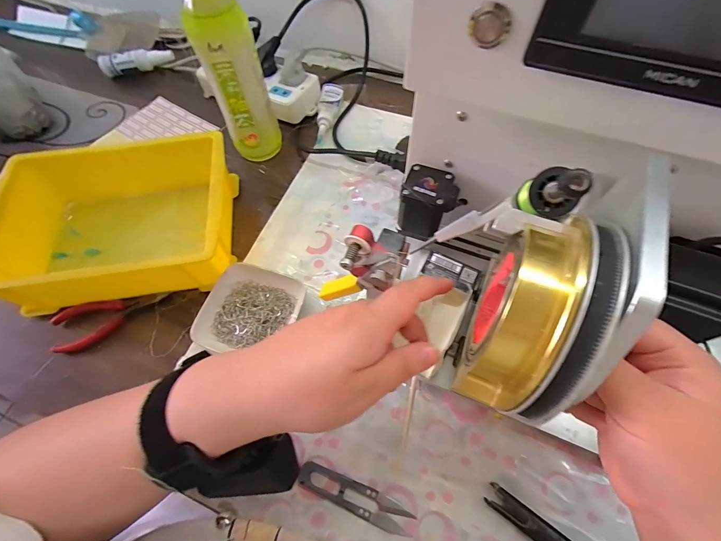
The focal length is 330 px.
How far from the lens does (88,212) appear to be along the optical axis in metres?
0.451

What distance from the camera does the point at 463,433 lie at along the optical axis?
30.1cm

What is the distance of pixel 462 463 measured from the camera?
0.292 metres

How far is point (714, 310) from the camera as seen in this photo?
234 millimetres

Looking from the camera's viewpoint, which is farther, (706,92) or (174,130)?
(174,130)

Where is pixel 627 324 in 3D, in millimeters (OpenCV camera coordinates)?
(114, 23, 140)

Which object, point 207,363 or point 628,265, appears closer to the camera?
point 628,265

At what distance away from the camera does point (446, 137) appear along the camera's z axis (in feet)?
0.946

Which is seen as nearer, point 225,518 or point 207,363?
point 207,363

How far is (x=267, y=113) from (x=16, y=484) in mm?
407

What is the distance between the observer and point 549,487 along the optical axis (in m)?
0.279

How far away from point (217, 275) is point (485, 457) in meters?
0.324

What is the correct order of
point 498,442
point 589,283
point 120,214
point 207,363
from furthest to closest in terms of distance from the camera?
point 120,214 > point 498,442 > point 207,363 > point 589,283

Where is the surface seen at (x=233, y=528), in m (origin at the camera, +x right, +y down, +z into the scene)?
(-0.101, 0.206, 0.261)

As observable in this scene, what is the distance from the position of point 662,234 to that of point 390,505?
0.273m

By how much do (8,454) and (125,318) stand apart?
0.166 meters

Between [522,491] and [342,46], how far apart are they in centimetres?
62.2

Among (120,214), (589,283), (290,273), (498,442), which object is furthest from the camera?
(120,214)

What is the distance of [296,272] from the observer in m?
0.385

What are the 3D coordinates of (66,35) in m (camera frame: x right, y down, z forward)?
(-0.564, -0.450, 0.640)

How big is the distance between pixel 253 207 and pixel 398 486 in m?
0.353

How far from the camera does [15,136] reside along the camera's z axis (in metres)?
0.489

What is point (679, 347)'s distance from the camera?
163 millimetres
